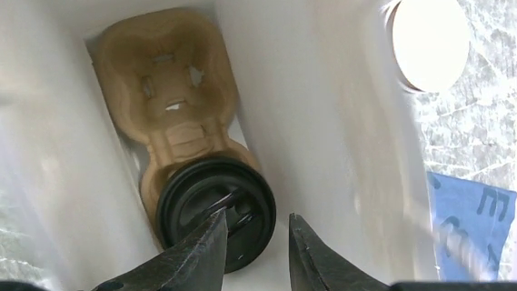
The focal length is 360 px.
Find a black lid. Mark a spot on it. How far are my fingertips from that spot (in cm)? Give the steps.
Where the fingertips would meet: pixel (255, 222), depth ≈ 14.9 cm
Black lid: pixel (210, 185), depth ≈ 24.6 cm
Forward = object depth − fingertip depth = 24.6 − 14.9 = 9.7 cm
Right of the fingertips ≈ -3.5 cm
Down from the fingertips ≈ -1.4 cm
Straight-line distance = √(forward² + right² + down²) = √(9.7² + (-3.5)² + (-1.4)²) = 10.4 cm
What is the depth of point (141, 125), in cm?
30.7
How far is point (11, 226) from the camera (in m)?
0.31
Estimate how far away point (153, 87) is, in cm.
32.1
